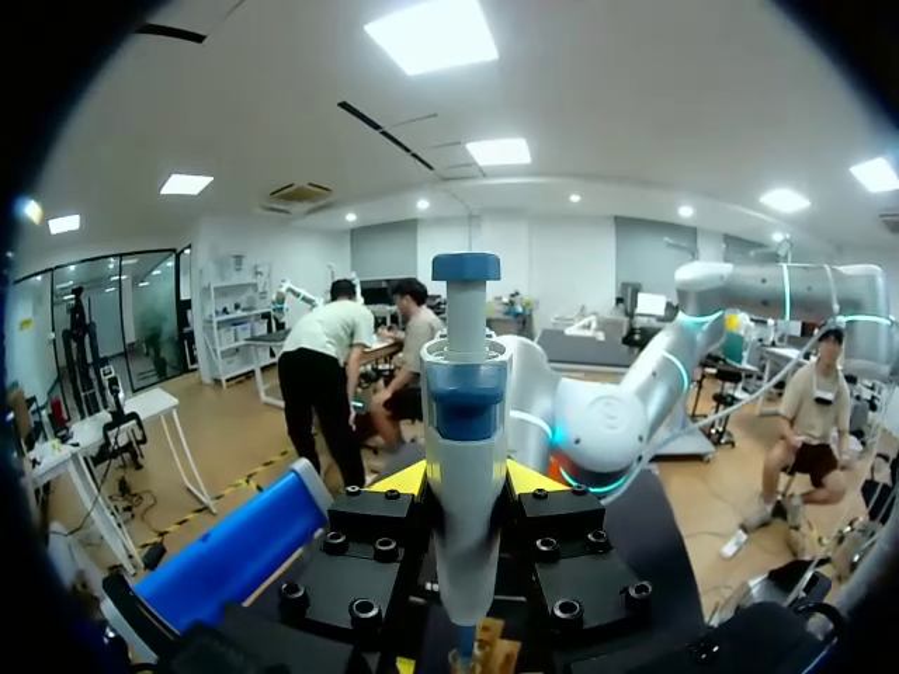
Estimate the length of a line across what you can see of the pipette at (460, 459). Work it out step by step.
Actual size ≈ 3.0 cm
Edge pixels: (426, 459), (506, 459)
Size in pixels = 506 - 426 = 80 px
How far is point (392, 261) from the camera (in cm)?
573.2
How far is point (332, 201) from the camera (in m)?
3.917
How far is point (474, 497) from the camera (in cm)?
10.5
